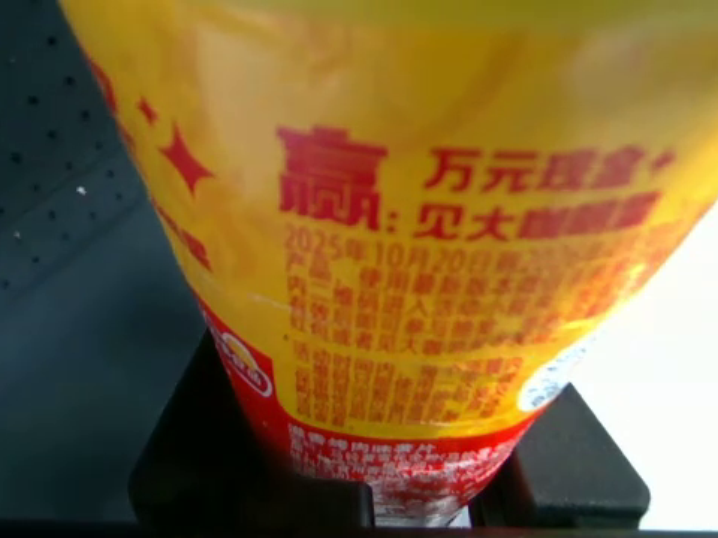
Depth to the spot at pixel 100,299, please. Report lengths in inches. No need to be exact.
13 in.
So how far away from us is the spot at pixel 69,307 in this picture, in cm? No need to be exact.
32 cm.
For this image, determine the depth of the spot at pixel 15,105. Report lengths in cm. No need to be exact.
25 cm.
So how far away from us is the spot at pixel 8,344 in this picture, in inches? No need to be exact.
12 in.
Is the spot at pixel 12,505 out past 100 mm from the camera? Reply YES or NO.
YES.
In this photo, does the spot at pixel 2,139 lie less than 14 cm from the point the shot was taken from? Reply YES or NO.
NO.
